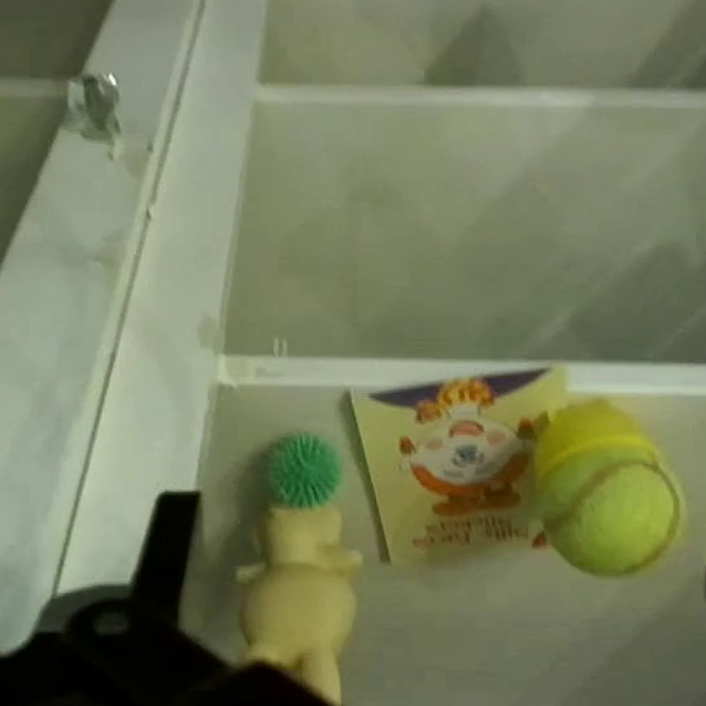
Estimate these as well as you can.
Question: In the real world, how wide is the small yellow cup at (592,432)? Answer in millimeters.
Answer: Roughly 63 mm.

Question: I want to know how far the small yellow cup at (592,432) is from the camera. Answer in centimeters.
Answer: Looks like 44.0 cm.

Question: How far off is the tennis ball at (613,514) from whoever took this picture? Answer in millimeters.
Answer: Roughly 413 mm.

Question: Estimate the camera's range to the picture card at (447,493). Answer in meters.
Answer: Around 0.515 m.

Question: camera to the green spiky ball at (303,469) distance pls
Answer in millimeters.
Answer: 470 mm from the camera.

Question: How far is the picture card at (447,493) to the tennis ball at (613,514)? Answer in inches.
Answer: approx 4.5 in

